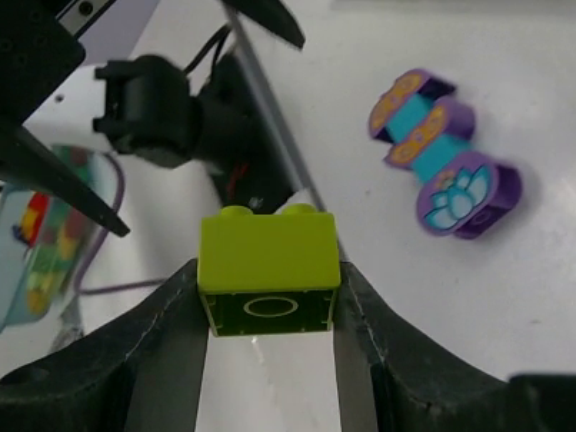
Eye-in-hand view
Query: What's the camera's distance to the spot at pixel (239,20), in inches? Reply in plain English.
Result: 24.2 in or so.
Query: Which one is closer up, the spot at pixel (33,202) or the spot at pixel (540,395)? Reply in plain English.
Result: The spot at pixel (540,395) is nearer the lens.
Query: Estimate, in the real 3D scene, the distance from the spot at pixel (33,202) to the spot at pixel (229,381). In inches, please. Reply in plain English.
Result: The distance is about 20.0 in.
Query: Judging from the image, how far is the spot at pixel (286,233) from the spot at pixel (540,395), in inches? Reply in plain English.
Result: It comes to 3.9 in.
